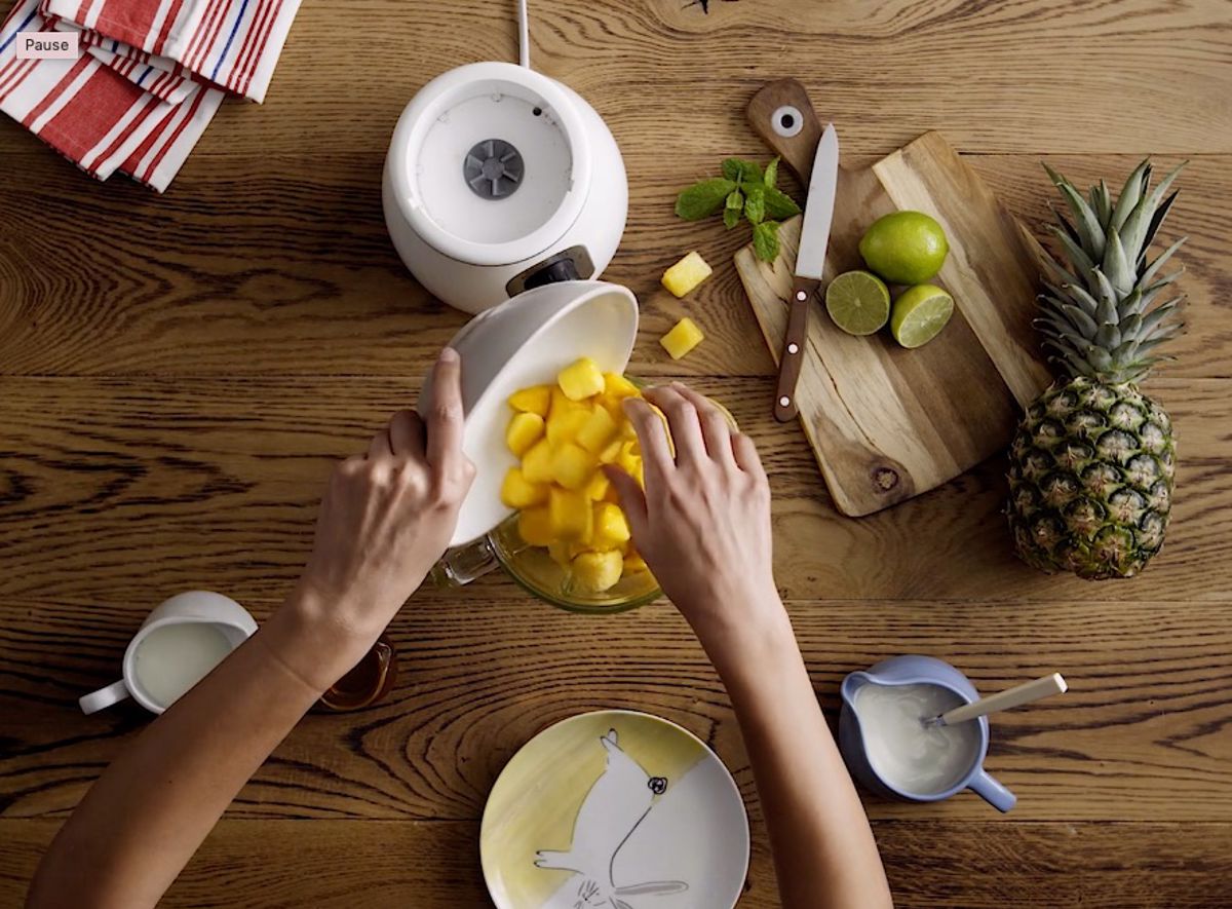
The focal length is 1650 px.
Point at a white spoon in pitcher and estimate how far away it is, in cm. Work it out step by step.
Location: (1002, 701)
Edges: (924, 724), (1065, 680)
Apparent span = √((1065 - 924)² + (724 - 680)²) = 148 px
True span ≈ 9.6 cm
Depth = focal length · true span / apparent span = 1650 · 9.6 / 148 = 107.0 cm
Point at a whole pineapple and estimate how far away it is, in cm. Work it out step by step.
Location: (1095, 390)
Edges: (1080, 575), (1144, 161)
Apparent span = √((1144 - 1080)² + (575 - 161)²) = 419 px
True span ≈ 29.1 cm
Depth = focal length · true span / apparent span = 1650 · 29.1 / 419 = 114.6 cm
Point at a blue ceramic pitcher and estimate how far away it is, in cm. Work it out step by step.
Location: (916, 676)
Edges: (850, 674), (1009, 808)
Apparent span = √((1009 - 850)² + (808 - 674)²) = 208 px
True span ≈ 14.5 cm
Depth = focal length · true span / apparent span = 1650 · 14.5 / 208 = 115.0 cm
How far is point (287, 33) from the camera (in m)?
1.207
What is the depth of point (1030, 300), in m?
1.205
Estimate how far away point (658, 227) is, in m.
1.207
